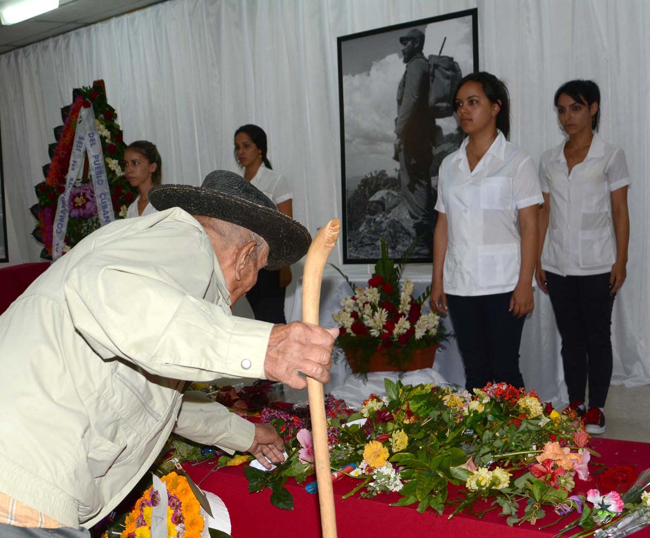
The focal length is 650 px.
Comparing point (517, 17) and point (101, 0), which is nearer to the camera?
point (517, 17)

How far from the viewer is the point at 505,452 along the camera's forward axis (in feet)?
5.06

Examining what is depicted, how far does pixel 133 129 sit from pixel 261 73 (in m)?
1.70

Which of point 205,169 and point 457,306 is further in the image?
point 205,169

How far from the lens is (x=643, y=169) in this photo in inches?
164

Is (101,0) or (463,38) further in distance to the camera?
(101,0)

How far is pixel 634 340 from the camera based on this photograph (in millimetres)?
4336

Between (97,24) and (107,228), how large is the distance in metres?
6.39

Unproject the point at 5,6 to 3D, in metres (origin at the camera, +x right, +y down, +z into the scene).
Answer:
(-2.92, -2.40, 5.91)

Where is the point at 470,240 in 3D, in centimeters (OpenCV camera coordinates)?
(71, -14, 314)

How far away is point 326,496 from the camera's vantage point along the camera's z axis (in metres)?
1.08

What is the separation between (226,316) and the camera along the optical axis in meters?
1.02

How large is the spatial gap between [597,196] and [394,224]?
1678 millimetres

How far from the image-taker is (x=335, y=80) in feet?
17.3

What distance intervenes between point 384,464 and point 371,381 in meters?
2.22

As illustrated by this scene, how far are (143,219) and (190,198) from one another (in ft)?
0.93

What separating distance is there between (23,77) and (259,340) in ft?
25.2

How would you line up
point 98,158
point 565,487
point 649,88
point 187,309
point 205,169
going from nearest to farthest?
1. point 187,309
2. point 565,487
3. point 649,88
4. point 98,158
5. point 205,169

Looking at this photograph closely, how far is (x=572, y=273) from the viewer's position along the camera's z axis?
350 cm

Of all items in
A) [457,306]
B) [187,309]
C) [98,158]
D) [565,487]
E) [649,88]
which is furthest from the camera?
[98,158]

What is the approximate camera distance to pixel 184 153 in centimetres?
627

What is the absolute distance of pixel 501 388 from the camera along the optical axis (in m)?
1.79

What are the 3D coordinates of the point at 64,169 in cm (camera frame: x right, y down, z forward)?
(-223, -85, 554)
